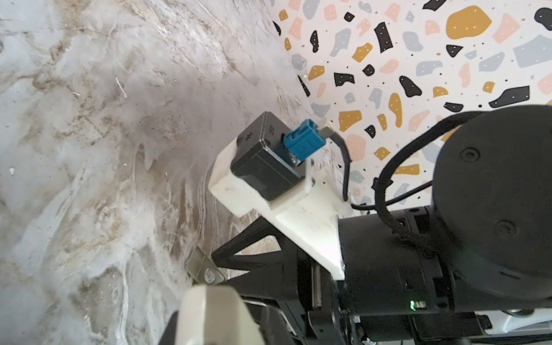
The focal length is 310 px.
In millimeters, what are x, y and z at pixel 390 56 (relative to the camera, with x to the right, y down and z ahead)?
(227, -224, 683)

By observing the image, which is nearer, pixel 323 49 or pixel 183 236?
pixel 183 236

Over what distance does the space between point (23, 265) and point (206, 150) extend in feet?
0.625

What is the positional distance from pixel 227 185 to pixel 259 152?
0.025 m

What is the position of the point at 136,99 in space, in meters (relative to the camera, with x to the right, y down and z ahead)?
(-0.121, -0.059, 0.252)

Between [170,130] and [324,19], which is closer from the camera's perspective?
[170,130]

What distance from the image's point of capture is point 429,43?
25.99 inches

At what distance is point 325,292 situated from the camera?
18.9 cm

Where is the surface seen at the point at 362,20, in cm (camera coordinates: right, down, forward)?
(17.4, -29.6, 67.9)

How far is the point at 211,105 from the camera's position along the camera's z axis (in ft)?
1.145

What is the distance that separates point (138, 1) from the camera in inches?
11.61

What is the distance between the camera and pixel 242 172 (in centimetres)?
15.9

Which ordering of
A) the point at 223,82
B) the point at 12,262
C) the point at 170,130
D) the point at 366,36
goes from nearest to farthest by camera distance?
1. the point at 12,262
2. the point at 170,130
3. the point at 223,82
4. the point at 366,36

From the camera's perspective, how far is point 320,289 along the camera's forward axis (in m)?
0.192

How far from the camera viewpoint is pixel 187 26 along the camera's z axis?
0.362 meters

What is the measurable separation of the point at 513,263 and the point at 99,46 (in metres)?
0.279

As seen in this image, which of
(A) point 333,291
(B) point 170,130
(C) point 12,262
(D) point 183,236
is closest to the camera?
(C) point 12,262

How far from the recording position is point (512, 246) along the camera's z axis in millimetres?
126

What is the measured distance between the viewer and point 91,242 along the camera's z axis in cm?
18.3

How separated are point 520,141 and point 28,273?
0.227 m

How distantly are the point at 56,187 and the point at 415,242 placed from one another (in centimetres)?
21.1

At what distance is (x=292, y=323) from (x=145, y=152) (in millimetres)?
157

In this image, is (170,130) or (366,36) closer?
(170,130)
